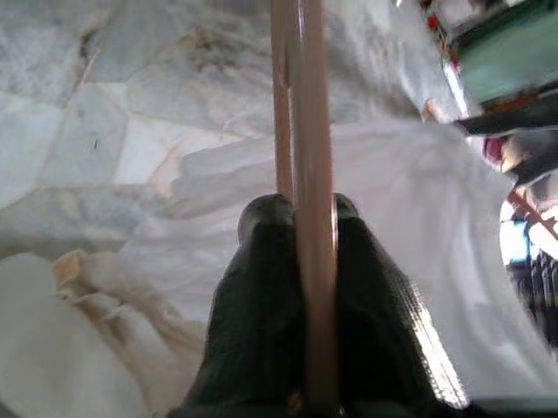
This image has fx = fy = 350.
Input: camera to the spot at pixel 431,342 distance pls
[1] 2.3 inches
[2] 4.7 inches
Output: [1] 2.3 inches
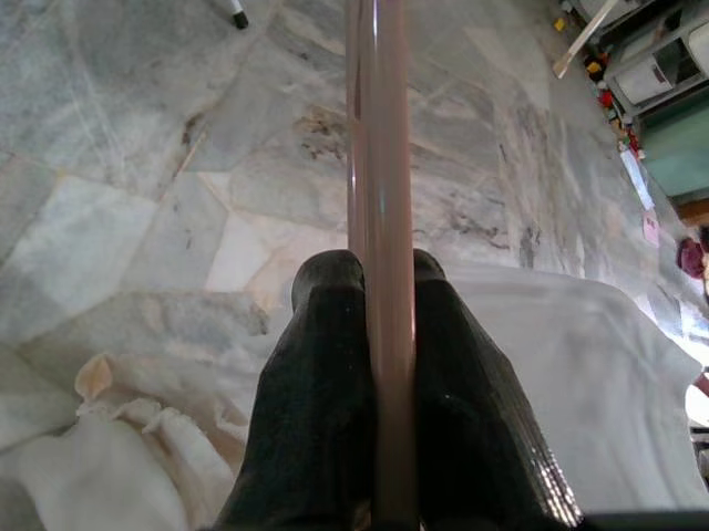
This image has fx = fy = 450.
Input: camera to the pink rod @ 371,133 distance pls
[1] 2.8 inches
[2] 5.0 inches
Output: [1] 2.8 inches
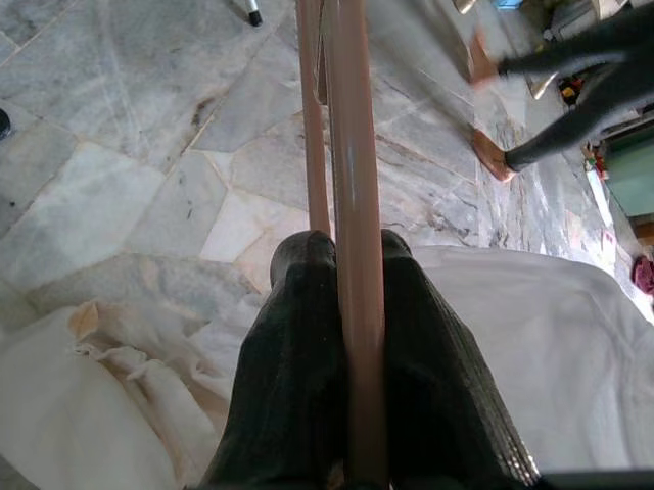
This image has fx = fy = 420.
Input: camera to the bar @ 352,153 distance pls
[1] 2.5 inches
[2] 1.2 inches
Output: [1] 2.5 inches
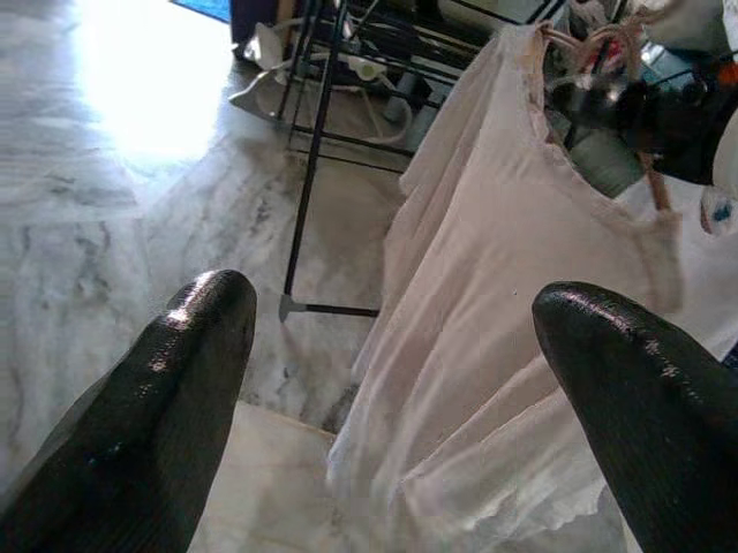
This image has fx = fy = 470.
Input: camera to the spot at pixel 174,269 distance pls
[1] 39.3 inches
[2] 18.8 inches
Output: [1] 39.3 inches
